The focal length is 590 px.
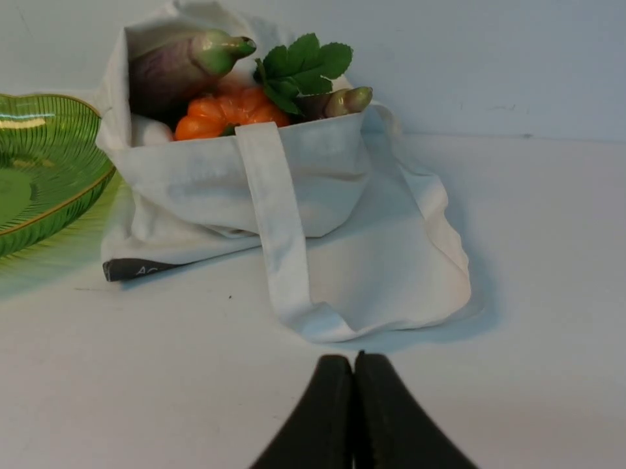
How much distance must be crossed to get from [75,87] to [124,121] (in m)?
0.223

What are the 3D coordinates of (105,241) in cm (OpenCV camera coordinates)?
(-13.1, 0.4, 37.5)

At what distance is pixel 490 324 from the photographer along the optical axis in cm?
34.5

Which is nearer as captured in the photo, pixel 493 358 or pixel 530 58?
pixel 493 358

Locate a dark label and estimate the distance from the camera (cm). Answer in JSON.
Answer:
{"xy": [132, 268], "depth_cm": 36.0}

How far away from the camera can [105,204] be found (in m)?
0.429

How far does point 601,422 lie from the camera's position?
0.955ft

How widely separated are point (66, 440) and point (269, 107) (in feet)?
0.773

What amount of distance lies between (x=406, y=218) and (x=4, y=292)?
26.9cm

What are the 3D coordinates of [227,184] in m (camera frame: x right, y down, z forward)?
(-0.053, -0.031, 0.366)

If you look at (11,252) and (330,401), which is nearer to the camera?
(330,401)

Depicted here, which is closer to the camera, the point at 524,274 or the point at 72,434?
the point at 72,434

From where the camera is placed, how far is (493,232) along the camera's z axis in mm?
423

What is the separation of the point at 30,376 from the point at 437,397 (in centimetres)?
20.7

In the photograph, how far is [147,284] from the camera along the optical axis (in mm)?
364

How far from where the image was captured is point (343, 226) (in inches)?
16.68

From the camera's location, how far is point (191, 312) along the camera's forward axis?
345mm

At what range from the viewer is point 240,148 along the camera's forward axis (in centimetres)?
33.0

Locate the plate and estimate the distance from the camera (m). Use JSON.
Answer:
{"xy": [66, 208], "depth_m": 0.384}
